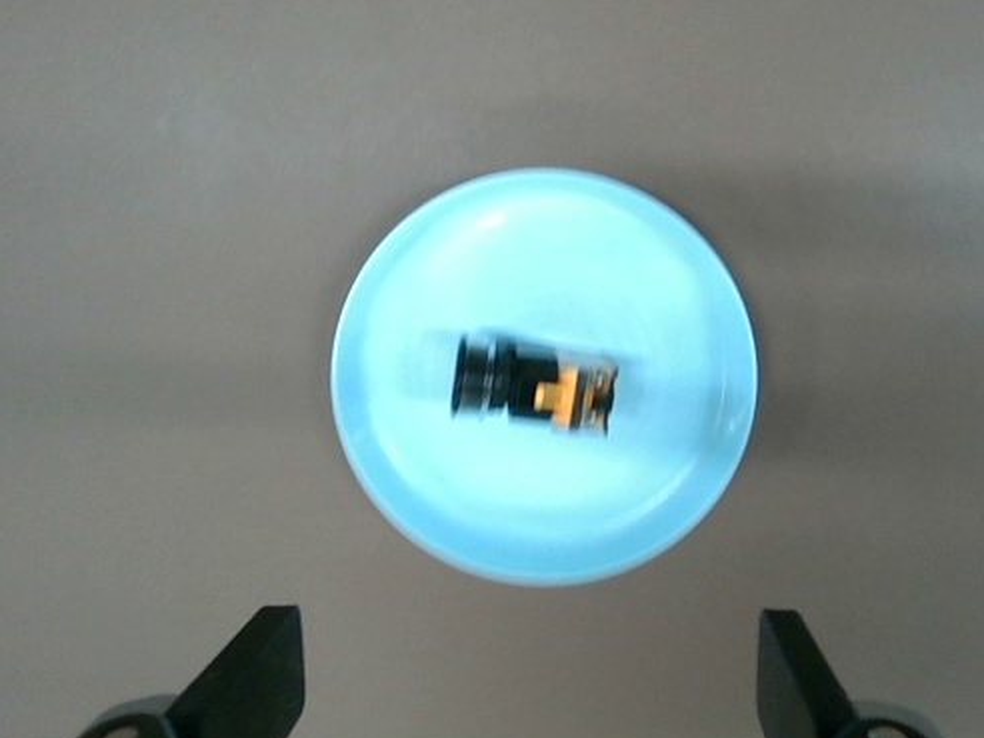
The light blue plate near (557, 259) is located 20.2 centimetres from the end effector's fingertips.
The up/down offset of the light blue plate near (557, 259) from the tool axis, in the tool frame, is 9.0 centimetres up.
